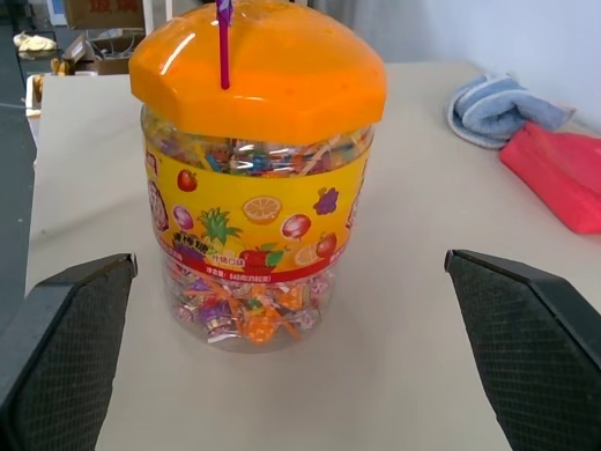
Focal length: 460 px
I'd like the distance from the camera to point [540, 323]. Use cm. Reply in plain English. Around 7.2 cm.
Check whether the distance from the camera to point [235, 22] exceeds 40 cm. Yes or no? no
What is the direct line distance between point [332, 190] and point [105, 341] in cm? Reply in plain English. Around 18.5 cm.
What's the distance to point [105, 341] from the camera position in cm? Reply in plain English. Looks like 7.9 cm.
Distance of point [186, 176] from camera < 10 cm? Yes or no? no
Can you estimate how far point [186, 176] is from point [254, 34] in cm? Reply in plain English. Roughly 7.9 cm.
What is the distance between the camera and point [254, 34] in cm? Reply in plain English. It's about 22.4 cm away.
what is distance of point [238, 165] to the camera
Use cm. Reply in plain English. Its depth is about 22.9 cm.
